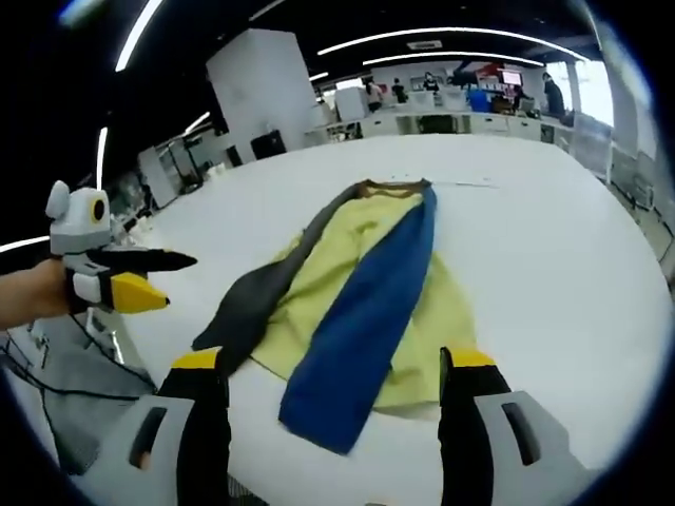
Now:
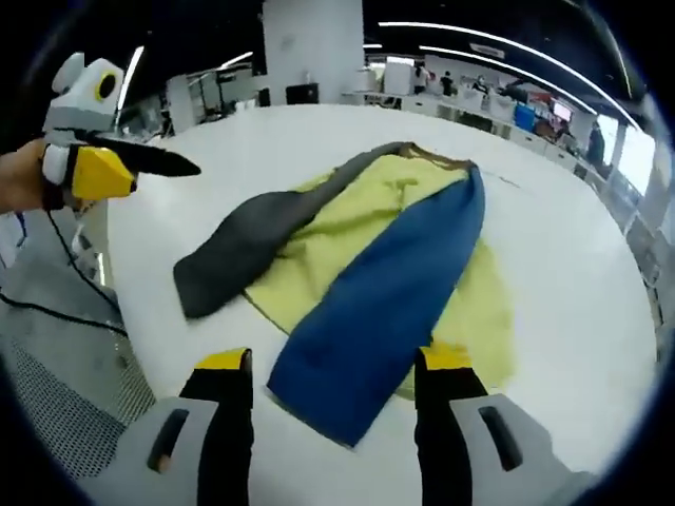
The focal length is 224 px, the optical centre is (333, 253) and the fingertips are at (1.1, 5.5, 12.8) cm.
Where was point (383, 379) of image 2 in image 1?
[362, 400]
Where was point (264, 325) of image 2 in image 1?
[269, 377]
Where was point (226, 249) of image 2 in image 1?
[229, 326]
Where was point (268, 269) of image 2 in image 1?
[264, 335]
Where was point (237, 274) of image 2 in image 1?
[242, 343]
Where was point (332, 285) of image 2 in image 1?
[313, 337]
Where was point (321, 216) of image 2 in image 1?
[296, 282]
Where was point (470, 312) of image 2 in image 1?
[430, 332]
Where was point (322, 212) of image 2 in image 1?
[296, 278]
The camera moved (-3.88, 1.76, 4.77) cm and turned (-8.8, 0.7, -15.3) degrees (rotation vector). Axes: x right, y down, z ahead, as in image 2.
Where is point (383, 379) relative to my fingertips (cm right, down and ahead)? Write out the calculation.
Match in image 1: (362, 400)
Lens distortion: too large to triangulate
Estimated depth ≈ 12.0 cm
Right of the camera ≈ 3.1 cm
Down from the camera ≈ 7.8 cm
From the fingertips = (right, down, depth) - fingertips = (3.1, 7.8, 12.0) - (1.1, 5.5, 12.8) = (2.0, 2.3, -0.8) cm
Would closing now pinch that exact spot? no
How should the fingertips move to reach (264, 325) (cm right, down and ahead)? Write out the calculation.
Match in image 1: (269, 377)
Lens distortion: too large to triangulate
Estimated depth ≈ 15.9 cm
Right of the camera ≈ -5.3 cm
Down from the camera ≈ 5.5 cm
From the fingertips = (right, down, depth) - fingertips = (-5.3, 5.5, 15.9) - (1.1, 5.5, 12.8) = (-6.4, 0.0, 3.1) cm
Would closing now pinch that exact spot? no
